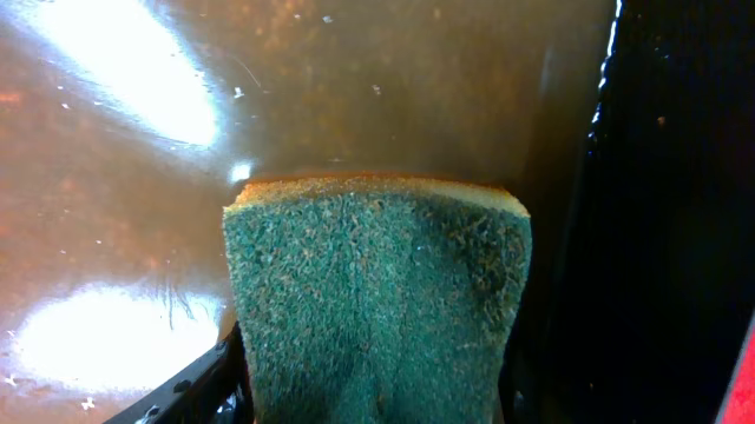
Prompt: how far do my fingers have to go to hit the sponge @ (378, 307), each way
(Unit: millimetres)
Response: right by 1, up by 17 and back by 5

